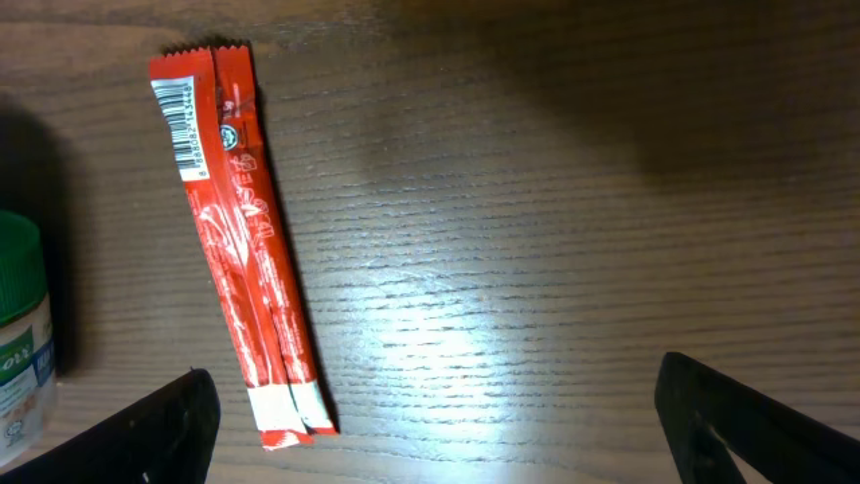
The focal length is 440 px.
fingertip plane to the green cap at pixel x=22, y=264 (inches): 2.4
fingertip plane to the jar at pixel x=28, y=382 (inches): 2.0
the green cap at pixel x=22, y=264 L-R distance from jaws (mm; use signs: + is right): -141
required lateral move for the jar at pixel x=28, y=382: left
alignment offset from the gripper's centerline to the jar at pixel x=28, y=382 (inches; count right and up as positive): [-5.8, -1.7]
